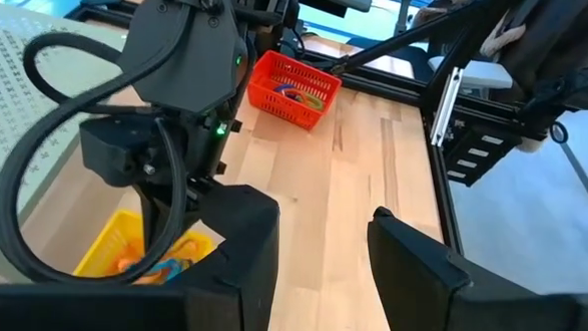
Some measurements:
Estimate how far from the lens the spot at (336, 210) is. Report lengths in cm. Answer in JSON. -> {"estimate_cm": 48.7}
When you look at this photo, can you tell me which of the two, the spot at (538, 11) or the spot at (554, 213), is positioned farther away from the camera that took it? Answer in JSON. -> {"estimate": "spot at (554, 213)"}
Report the point-to-point distance between the spot at (358, 202) and the spot at (502, 234). Report lengths in cm. Answer in JSON. -> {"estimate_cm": 142.2}
